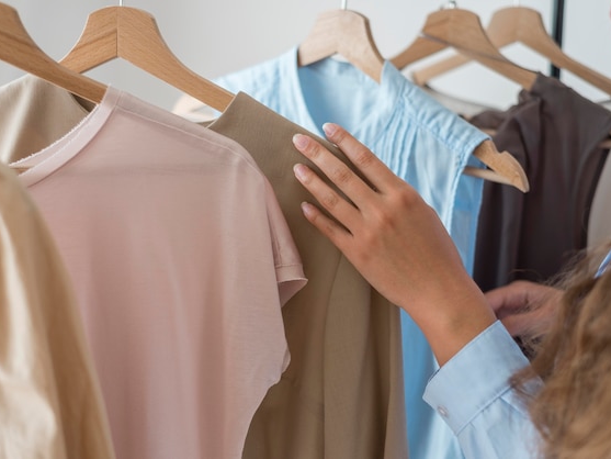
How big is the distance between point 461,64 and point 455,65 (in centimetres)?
2

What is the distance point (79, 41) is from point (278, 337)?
1.00 ft

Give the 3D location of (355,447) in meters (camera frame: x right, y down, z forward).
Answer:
(0.04, 0.18, 0.66)

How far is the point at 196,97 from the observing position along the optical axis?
2.17ft

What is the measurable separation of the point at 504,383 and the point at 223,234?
25cm

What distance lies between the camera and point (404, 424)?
2.22 feet

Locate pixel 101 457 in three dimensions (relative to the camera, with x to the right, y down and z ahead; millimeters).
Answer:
(-114, 127, 445)

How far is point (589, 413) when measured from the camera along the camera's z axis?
546mm

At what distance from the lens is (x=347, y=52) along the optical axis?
2.84 ft

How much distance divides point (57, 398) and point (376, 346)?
1.06ft

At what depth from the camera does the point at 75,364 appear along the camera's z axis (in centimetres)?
45

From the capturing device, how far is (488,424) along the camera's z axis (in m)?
0.64

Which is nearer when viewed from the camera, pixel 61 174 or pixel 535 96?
pixel 61 174

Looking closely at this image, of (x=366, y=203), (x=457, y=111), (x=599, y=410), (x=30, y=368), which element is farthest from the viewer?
(x=457, y=111)

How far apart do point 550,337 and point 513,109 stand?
479 millimetres

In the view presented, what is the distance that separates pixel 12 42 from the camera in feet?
1.83

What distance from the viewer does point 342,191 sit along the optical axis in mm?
655

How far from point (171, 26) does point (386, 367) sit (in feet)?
3.12

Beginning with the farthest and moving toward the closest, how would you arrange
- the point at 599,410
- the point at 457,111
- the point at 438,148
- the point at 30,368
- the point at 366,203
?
the point at 457,111 > the point at 438,148 > the point at 366,203 > the point at 599,410 > the point at 30,368

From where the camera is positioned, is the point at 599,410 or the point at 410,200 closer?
the point at 599,410

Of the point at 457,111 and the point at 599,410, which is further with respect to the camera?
the point at 457,111

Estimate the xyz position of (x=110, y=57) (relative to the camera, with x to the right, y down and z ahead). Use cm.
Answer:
(-17, -15, 68)

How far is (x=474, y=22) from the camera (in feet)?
3.08
